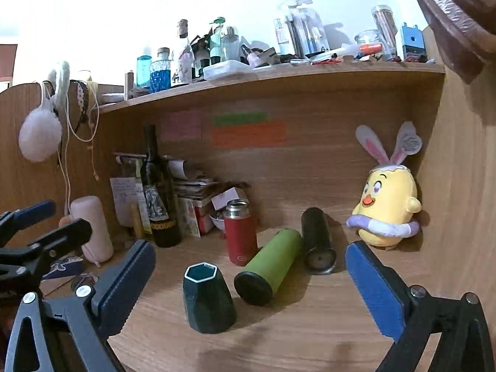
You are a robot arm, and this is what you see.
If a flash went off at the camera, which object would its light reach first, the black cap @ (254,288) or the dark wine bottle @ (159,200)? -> the black cap
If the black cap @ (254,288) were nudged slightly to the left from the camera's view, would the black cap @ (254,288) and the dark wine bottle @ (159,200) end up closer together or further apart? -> closer together
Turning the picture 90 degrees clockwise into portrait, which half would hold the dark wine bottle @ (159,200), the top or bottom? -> top
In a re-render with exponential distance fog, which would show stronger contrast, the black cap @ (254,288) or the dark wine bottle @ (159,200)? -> the black cap
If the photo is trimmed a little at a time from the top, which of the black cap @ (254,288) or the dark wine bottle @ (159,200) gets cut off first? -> the dark wine bottle
